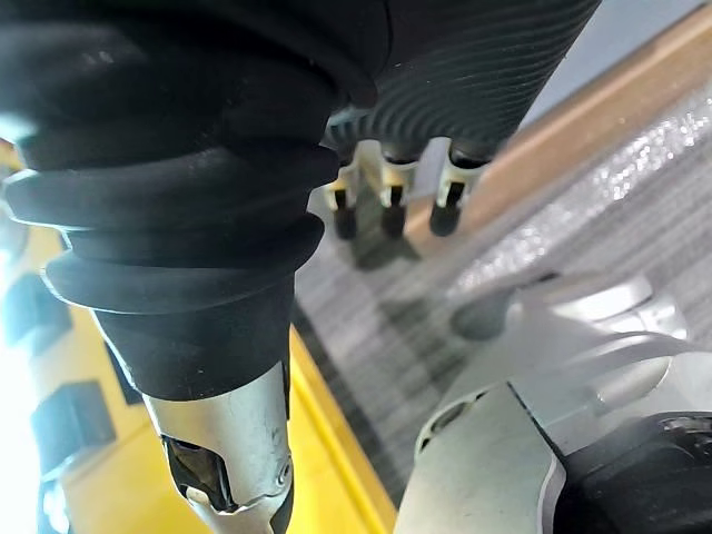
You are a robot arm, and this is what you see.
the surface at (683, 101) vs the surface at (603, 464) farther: surface at (683, 101)
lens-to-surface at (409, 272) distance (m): 0.593
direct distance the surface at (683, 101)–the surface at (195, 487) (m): 0.699
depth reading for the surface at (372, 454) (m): 0.595
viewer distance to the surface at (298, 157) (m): 0.062
